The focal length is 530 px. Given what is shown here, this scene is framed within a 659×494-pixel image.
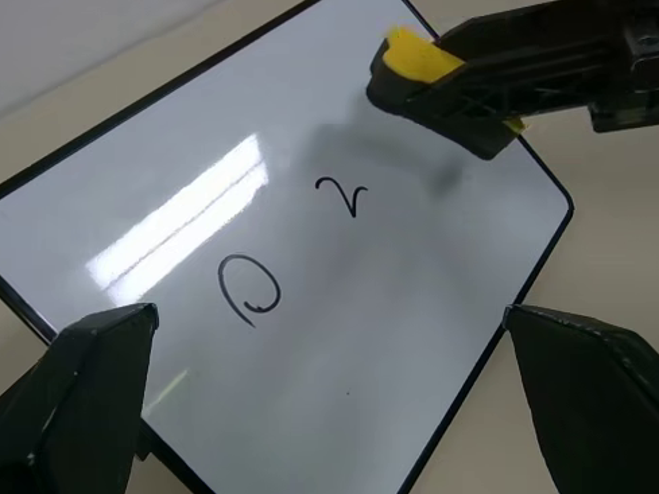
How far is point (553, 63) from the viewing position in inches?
7.63

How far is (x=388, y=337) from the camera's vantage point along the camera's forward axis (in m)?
0.244

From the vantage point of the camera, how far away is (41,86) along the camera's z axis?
0.534 metres

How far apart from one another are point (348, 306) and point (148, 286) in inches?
3.48

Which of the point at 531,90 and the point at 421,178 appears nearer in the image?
the point at 531,90

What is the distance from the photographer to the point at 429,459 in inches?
9.12

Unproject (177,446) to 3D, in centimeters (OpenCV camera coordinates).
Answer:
(-5.5, 7.3, 18.5)

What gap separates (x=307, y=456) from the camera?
0.207m

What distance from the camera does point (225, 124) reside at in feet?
0.786

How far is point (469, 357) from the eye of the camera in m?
0.262

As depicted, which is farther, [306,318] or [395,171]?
[395,171]

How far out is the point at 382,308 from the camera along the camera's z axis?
0.248m

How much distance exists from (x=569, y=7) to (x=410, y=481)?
20.2cm

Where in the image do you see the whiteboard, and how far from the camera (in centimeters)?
[263,261], 22.7 centimeters

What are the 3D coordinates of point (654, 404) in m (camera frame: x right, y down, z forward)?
(0.041, 0.020, 0.068)

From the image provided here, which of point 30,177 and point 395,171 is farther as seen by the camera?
point 395,171

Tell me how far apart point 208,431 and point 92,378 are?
0.134m
